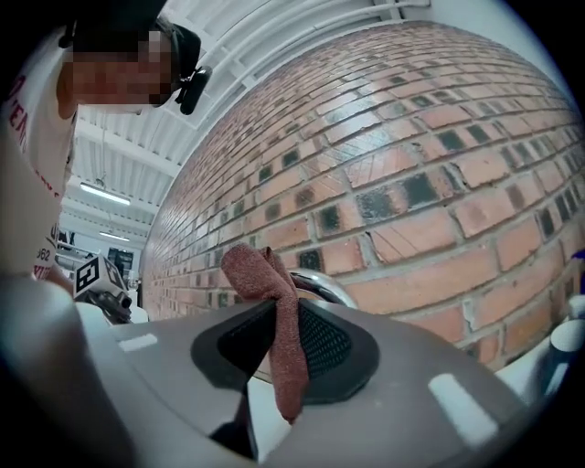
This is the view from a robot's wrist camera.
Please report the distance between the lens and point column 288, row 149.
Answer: 12.5 in
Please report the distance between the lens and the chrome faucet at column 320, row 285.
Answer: 4.7 in
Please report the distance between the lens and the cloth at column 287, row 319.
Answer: 4.0 in
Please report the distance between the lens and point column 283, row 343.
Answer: 3.8 in
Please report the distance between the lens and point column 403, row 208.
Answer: 6.3 in
